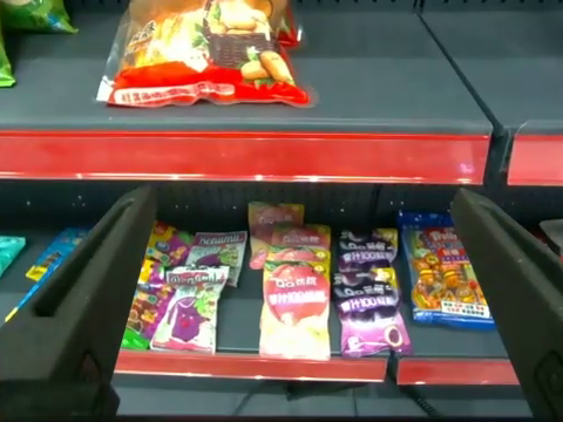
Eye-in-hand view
Find the depth of the point at (116, 126). (Unit: centimeters) Roughly is fine. Say it as you would aloud.
Answer:
Thirty-one centimetres.
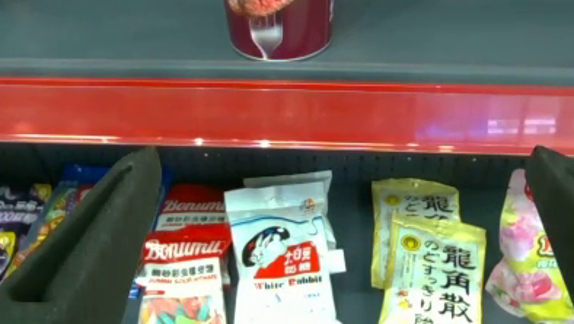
Find the depth of the point at (329, 314). (Unit: centimeters) Roughly is fine. Say it as you would aloud.
Answer:
Fifty-nine centimetres.
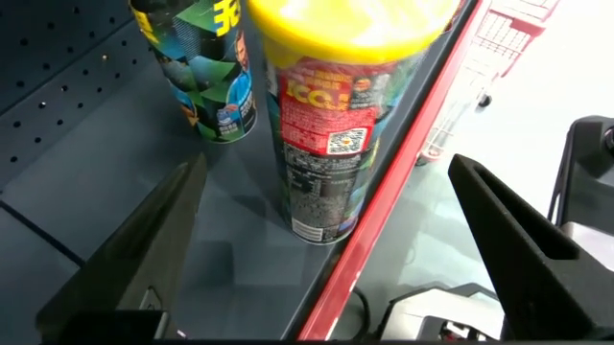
Find the depth of the point at (200, 90). (Unit: centimeters) Roughly is fine. Say it as you would aloud.
Answer:
Twenty-five centimetres.
